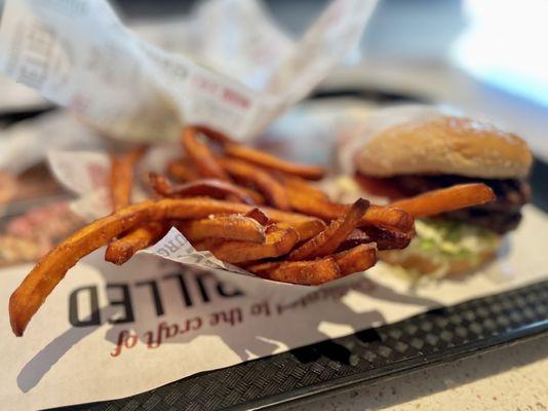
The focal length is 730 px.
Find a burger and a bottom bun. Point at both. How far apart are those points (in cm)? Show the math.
Burger: pixel (441, 169), depth ≈ 41.9 cm
Bottom bun: pixel (435, 264), depth ≈ 42.3 cm
Gap across the image ≈ 5.5 cm
Depth gap = 42.3 - 41.9 = 0.4 cm
Distance = √(gap across the image² + depth gap²) = √(5.5² + 0.4²) = 5.5 cm
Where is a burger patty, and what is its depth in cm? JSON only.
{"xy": [479, 214], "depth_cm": 42.2}
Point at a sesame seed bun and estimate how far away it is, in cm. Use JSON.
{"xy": [444, 151], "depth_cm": 41.5}
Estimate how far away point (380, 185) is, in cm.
45.6
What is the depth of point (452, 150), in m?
0.414
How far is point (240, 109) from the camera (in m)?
0.480
